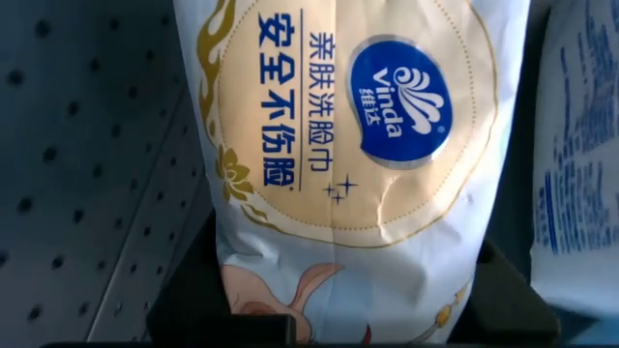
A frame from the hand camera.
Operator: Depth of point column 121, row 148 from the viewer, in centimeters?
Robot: 19.3
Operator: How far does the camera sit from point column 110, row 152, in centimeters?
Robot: 18.7
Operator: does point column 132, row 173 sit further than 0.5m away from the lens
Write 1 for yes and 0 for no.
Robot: 0
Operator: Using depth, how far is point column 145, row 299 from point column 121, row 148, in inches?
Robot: 4.5
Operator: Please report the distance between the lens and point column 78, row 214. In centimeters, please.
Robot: 17.9
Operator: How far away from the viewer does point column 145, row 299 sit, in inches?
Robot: 9.2
